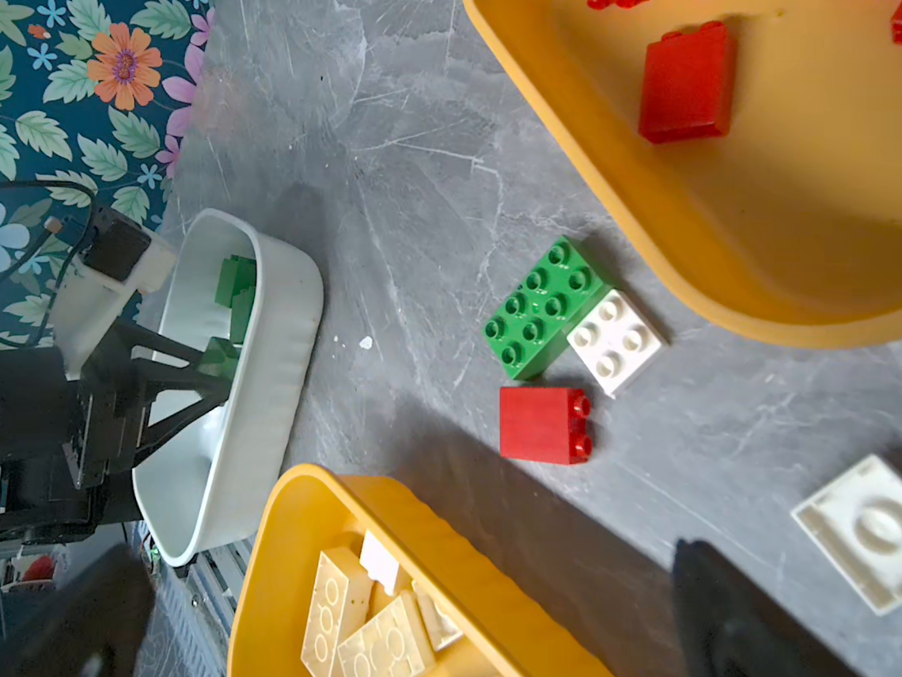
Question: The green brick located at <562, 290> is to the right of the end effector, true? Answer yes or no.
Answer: Yes

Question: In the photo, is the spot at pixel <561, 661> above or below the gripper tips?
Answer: Below

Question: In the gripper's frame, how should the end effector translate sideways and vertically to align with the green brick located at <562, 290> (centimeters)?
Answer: right 7.8, down 3.4

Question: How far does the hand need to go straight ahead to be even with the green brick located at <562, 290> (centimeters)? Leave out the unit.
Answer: 15.4

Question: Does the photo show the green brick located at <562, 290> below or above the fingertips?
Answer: Above

